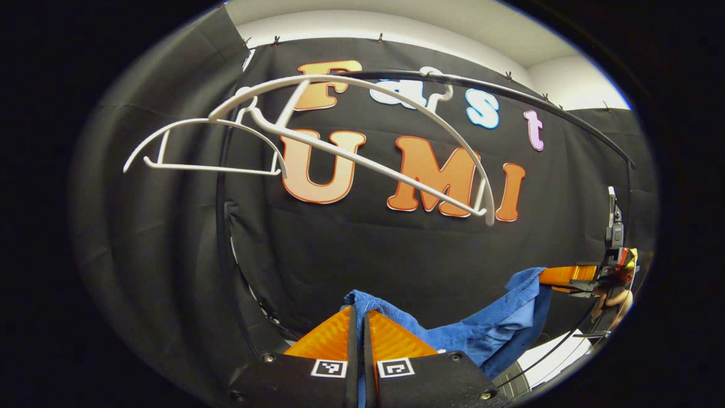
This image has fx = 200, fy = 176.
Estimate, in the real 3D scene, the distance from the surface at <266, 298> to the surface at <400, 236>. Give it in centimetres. 74.6 centimetres
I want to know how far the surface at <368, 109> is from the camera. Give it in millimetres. 688 millimetres
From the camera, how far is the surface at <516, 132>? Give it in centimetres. 61.9 centimetres
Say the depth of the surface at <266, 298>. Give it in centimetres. 80.5 centimetres
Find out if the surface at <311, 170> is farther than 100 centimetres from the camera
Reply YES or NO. NO
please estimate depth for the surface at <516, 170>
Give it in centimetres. 65.5 centimetres
